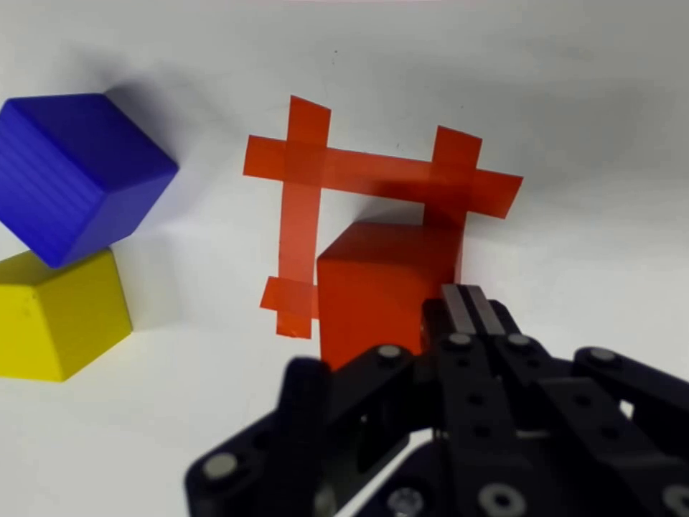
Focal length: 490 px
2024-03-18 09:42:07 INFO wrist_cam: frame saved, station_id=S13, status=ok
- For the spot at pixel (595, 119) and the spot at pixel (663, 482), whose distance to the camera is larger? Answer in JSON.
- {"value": "spot at pixel (595, 119)"}
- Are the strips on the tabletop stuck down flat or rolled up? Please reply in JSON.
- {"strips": "stuck down flat"}
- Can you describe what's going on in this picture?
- A dark robotic gripper reaches in from the bottom of the view, right by a red block on a pale surface. Strips of red tape are stuck down around the block in a boxy outline. A blue block and a yellow block sit close together on the left.
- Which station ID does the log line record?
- The log line records station ID S13.
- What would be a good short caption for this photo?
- Gripper at a taped square with colored blocks
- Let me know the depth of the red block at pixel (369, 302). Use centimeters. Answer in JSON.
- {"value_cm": 17.4}
